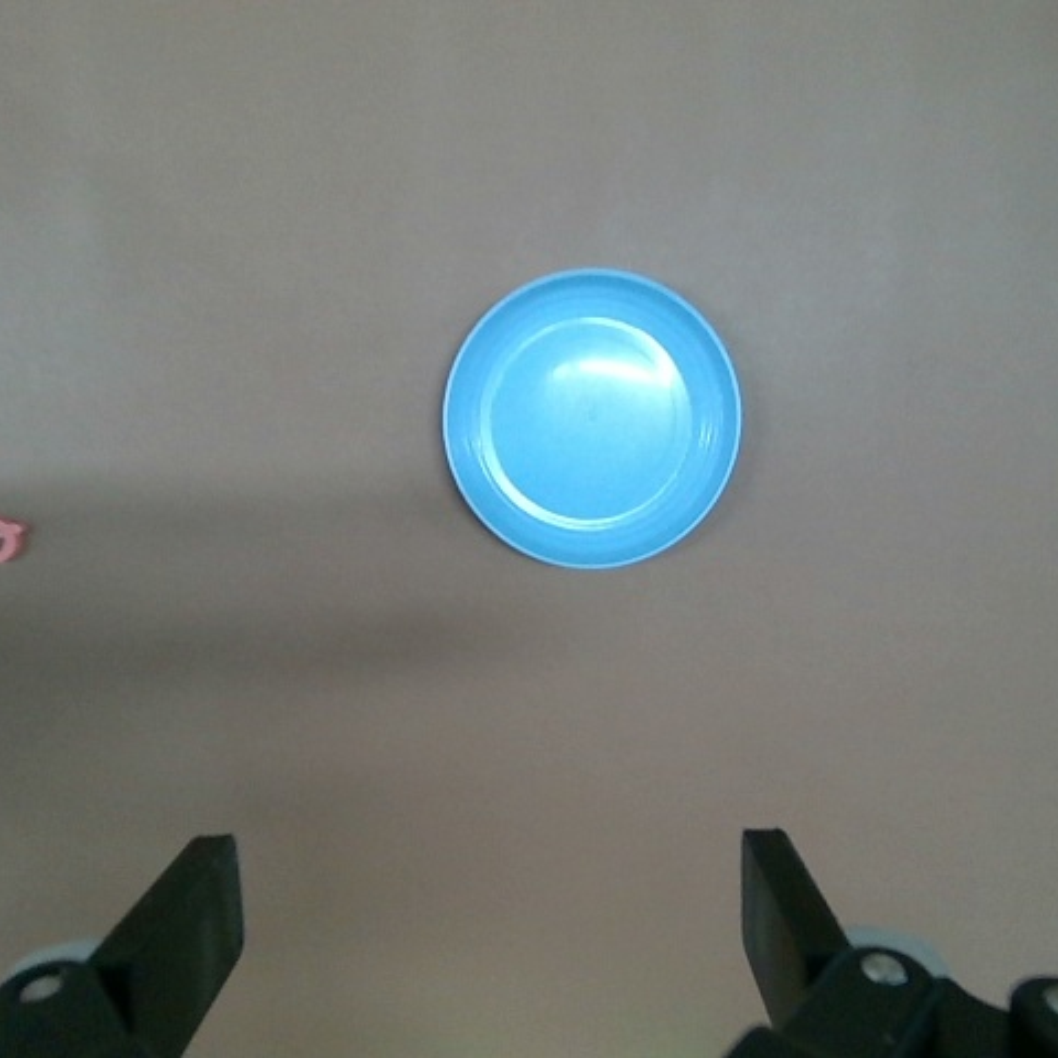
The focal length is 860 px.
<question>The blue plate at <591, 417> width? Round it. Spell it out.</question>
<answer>eight inches</answer>
